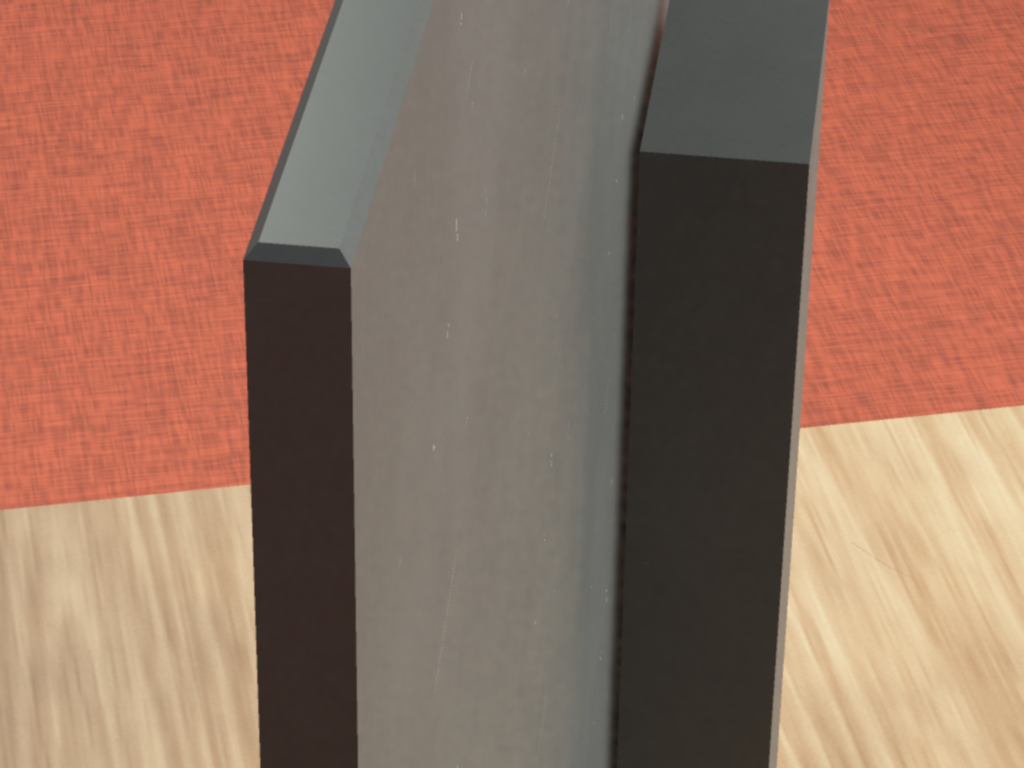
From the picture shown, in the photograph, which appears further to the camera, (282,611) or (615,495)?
(615,495)

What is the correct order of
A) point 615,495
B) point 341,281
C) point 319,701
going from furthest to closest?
point 615,495
point 319,701
point 341,281

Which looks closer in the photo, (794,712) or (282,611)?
(282,611)

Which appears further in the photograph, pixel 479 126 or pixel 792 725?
pixel 792 725

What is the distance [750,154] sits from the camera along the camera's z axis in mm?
538

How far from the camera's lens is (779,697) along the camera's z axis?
64.3 centimetres

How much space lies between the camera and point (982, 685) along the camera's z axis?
0.88m

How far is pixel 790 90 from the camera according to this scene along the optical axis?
554 mm

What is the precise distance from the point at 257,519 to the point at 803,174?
0.27 m

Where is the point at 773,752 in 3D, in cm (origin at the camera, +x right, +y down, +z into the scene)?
(4.5, 6.3, 63.0)

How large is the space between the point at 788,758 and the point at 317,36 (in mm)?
1614

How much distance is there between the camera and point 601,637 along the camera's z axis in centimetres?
56.4

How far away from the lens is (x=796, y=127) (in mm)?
545

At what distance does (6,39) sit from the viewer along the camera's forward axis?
7.939ft

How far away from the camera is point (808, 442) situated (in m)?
0.97

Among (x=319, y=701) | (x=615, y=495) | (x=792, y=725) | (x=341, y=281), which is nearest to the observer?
(x=341, y=281)

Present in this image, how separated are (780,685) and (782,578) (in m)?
0.06

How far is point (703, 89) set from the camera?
55.4cm

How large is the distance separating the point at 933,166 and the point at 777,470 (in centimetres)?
175.2

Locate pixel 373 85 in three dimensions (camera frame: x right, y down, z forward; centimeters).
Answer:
(-1.1, -2.3, 28.7)

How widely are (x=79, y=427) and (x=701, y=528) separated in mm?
1499

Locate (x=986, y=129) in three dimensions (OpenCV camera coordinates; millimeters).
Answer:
(303, -163, 2338)

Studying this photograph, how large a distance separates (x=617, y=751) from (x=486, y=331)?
27.5cm
